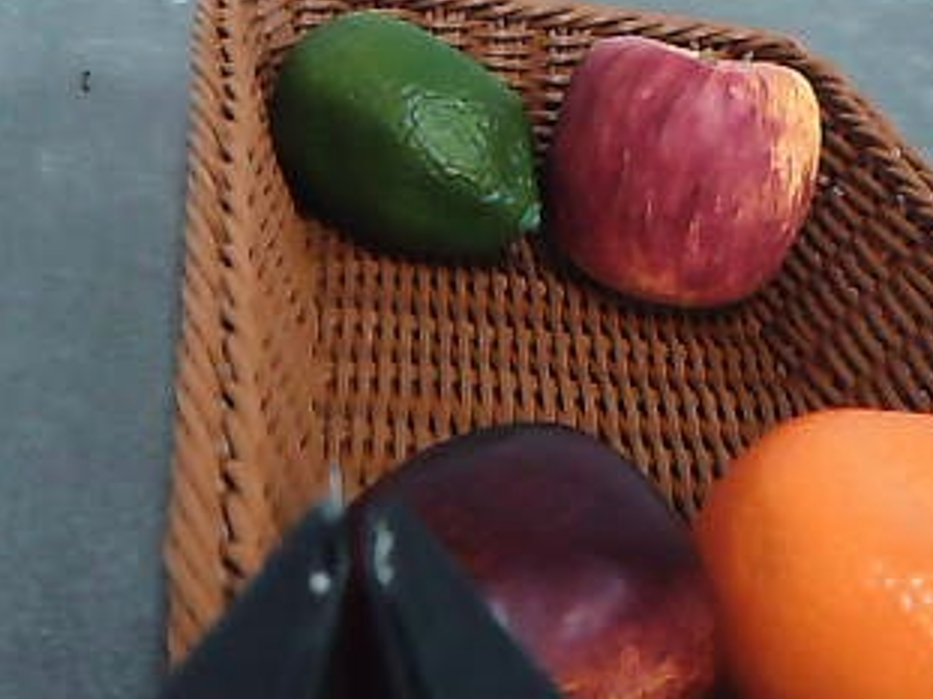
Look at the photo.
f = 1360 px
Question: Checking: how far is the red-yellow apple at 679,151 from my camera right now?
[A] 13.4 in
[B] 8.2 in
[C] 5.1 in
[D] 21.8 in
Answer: A

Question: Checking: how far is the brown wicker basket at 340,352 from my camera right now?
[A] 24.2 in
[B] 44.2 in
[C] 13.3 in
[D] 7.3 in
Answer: C

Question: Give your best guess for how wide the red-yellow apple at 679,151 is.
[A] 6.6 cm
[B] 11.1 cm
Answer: A

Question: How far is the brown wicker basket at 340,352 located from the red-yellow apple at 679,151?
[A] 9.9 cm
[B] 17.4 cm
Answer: A

